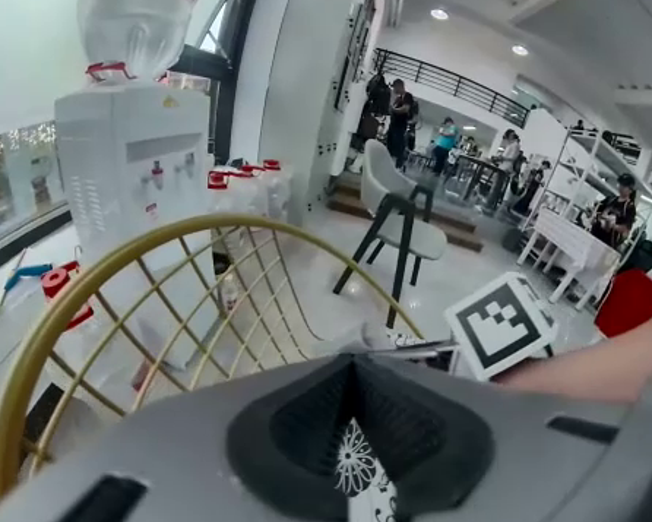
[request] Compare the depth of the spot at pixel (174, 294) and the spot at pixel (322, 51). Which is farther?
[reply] spot at pixel (322, 51)
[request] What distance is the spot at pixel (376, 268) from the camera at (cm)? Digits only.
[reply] 151.1
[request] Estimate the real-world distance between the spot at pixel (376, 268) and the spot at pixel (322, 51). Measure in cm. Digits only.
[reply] 147.4
